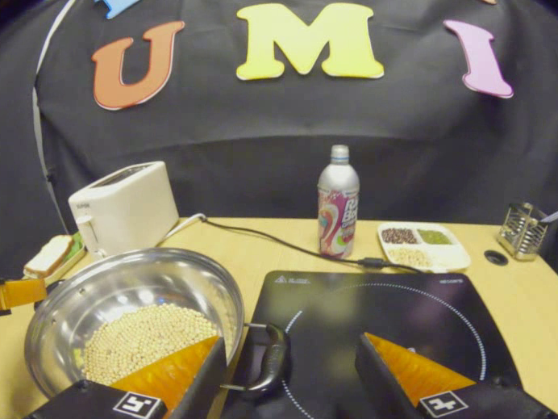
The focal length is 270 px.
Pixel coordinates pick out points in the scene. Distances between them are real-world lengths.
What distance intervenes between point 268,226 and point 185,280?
27.4 centimetres

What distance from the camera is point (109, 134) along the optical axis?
2.100 feet

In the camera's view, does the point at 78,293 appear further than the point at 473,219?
No

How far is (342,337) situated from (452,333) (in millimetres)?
125

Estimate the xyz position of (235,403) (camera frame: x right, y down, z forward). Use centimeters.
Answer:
(-3.9, 18.1, 15.5)

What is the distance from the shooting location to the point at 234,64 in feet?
1.860

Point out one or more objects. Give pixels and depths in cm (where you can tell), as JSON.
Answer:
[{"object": "metal holder", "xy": [522, 229]}, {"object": "black cable", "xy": [375, 264]}, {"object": "divided dish", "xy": [423, 244], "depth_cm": 42.6}, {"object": "pot", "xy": [123, 286], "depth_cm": 31.1}, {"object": "black induction cooktop", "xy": [406, 316], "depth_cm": 23.5}, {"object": "bottle", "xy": [338, 202], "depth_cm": 39.3}]

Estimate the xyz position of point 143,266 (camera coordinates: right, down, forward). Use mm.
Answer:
(-196, 86, 326)

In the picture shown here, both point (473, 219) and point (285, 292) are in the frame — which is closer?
point (285, 292)

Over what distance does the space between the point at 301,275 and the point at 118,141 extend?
27.62 inches

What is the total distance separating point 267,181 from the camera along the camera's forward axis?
0.690m

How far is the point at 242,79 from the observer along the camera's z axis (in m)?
0.586

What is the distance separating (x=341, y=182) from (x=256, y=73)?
0.431 m

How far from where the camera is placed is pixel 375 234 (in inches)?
19.51

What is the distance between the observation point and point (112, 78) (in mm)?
552

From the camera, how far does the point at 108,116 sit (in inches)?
24.17

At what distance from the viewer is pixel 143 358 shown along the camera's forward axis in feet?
0.737

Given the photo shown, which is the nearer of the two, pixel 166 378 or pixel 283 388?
pixel 166 378
